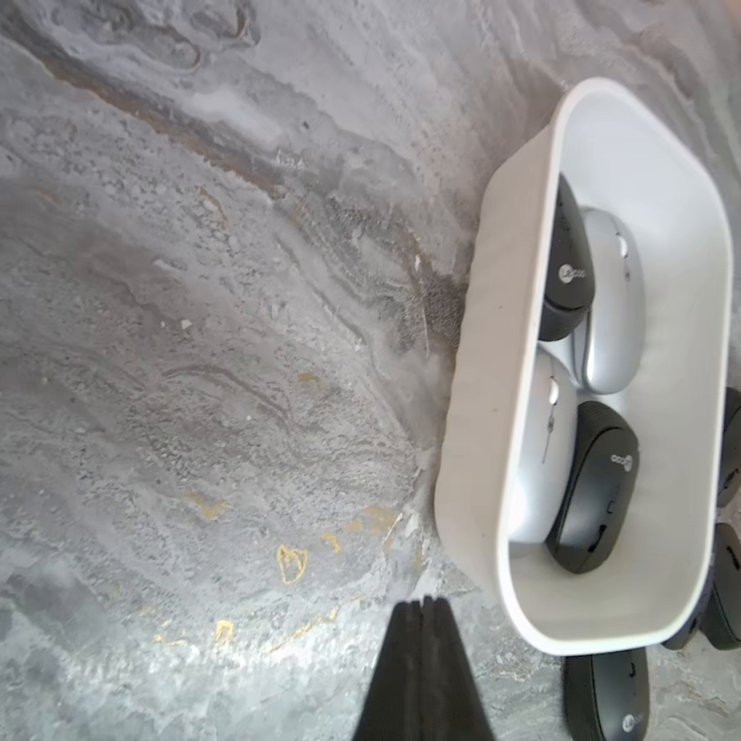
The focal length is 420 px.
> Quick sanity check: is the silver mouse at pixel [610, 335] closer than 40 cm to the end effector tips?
Yes
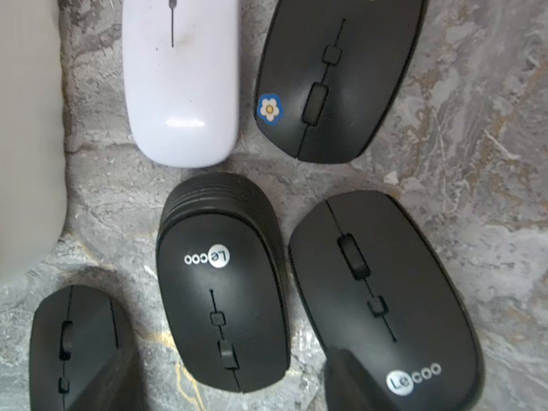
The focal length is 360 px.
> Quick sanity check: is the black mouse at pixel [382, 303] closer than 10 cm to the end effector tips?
Yes
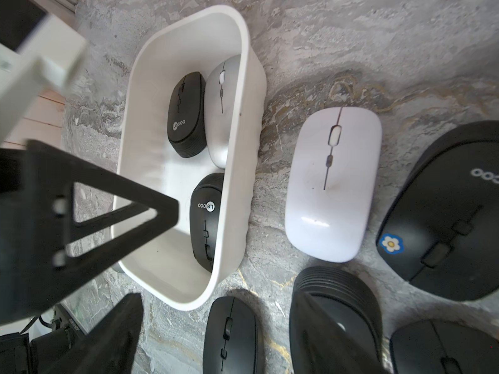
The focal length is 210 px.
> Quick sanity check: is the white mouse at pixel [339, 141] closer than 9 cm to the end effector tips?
No
